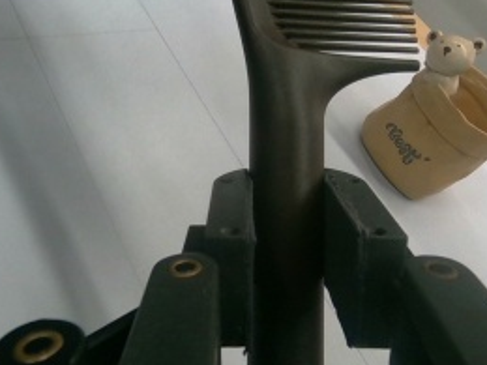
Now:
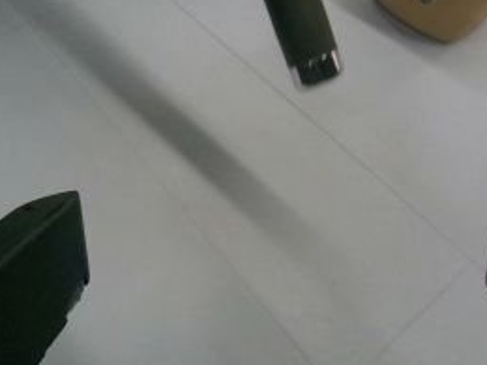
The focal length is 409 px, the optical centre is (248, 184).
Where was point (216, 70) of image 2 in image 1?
[210, 158]
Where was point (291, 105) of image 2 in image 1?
hidden
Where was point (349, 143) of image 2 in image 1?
hidden
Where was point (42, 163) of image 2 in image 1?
[2, 204]
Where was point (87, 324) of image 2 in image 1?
out of view
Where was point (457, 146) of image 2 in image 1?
hidden
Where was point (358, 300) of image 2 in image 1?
out of view
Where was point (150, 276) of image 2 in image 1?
out of view
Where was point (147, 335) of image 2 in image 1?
out of view
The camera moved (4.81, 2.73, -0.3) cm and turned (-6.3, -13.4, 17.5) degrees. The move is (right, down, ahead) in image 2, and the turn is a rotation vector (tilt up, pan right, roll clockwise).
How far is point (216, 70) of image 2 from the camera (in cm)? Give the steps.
Same point in image 1: (210, 158)
Lens distortion: small
Corrected for the turn = (210, 158) rotated by (6.3, 13.4, -17.5) degrees = (292, 111)
Parallax in x = 292 - 216 = 76 px
Pixels from centre = 292 - 248 = 44 px
Depth = (focal length · move right - pixels from centre · move ahead) / parallax = (409 · 4.81 - 44 · (-0.3)) / 76 = (1967.29 - (-13.2)) / 76 = 1980.49 / 76 = 26.1 cm
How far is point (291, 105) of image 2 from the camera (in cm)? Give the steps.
Same point in image 1: hidden, so can't triangulate
Depth ≈ 24.7 cm
